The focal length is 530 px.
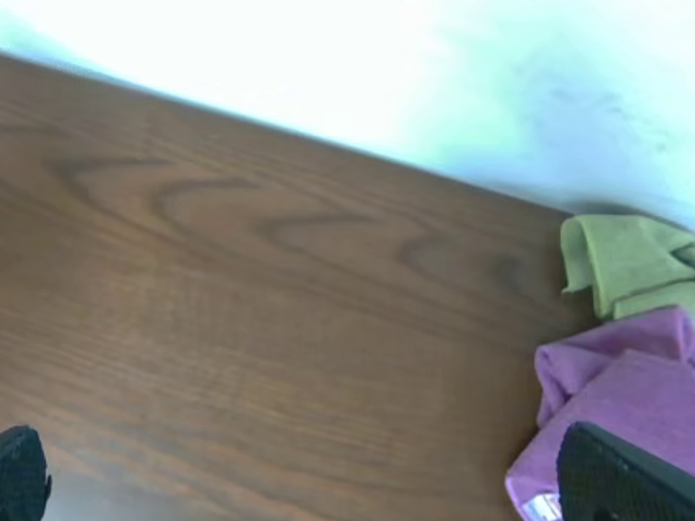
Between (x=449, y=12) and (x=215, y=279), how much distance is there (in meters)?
0.285

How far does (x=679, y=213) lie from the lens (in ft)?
1.755

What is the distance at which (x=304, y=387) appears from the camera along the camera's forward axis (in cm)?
45.5

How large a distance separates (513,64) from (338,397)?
11.77 inches

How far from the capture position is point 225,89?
0.509m

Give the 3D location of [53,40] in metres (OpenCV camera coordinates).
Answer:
(-0.286, -0.215, 0.493)

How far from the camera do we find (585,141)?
475 mm

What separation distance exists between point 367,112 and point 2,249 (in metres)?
0.354

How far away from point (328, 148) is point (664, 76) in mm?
280

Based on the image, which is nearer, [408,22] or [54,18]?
[408,22]

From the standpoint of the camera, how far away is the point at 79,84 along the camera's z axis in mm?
515

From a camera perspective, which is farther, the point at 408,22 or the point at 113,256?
the point at 113,256

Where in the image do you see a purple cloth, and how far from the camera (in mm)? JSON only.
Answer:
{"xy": [659, 438], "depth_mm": 420}

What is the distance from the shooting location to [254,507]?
16.39 inches

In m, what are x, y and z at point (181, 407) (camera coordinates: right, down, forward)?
(-0.140, 0.123, 0.431)

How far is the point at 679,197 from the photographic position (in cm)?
51.3

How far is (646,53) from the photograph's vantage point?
385 millimetres

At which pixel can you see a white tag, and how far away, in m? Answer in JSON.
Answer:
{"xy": [536, 507], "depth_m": 0.439}

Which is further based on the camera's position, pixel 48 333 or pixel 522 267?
pixel 522 267
